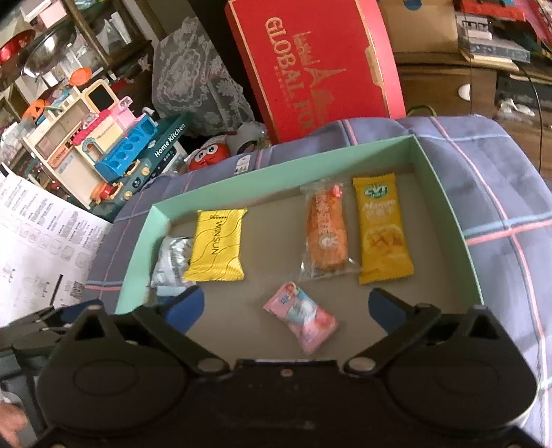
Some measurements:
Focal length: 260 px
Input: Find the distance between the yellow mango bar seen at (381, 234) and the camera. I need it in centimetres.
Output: 24.1
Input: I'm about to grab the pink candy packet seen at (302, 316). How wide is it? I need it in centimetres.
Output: 3.4
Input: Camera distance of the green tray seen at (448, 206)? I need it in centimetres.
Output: 18.7
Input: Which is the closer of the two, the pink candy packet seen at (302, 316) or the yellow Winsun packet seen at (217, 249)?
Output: pink candy packet
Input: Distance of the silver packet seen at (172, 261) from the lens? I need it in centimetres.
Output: 30.3
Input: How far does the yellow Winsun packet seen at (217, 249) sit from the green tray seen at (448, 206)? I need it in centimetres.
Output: 24.9
